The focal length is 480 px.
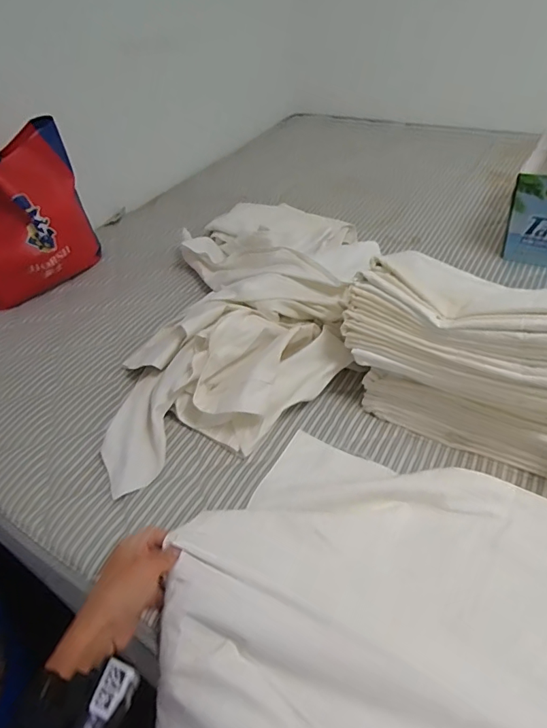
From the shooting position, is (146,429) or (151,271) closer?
(146,429)

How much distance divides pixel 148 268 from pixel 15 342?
31.2cm

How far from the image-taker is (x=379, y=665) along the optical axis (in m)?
0.504

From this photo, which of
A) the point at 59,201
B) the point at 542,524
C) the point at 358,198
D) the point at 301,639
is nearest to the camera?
the point at 301,639

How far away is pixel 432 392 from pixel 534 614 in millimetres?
271

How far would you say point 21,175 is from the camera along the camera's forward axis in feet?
2.727

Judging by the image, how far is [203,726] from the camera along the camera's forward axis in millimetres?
458

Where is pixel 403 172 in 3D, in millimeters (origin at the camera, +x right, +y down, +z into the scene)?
(377, -562, 1384)

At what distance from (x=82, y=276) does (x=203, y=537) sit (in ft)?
2.233

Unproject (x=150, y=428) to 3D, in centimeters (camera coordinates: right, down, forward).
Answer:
(-17.4, 8.9, 66.7)

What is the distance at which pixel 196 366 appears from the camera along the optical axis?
26.88 inches

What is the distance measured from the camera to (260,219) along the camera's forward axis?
3.431 ft

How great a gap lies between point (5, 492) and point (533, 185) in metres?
1.041

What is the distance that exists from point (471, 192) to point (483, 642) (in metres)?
1.067

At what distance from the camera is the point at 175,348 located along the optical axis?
718 mm

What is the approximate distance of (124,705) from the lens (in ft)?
1.364

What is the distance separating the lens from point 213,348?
68.6 cm

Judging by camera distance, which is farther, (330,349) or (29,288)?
(29,288)

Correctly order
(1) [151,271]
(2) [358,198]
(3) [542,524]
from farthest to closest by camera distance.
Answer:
1. (2) [358,198]
2. (1) [151,271]
3. (3) [542,524]

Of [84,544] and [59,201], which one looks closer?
[84,544]

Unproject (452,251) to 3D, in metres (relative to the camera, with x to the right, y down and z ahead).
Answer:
(0.398, -0.254, 1.082)

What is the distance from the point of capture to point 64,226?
0.920 meters

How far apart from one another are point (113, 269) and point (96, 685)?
81.5 centimetres
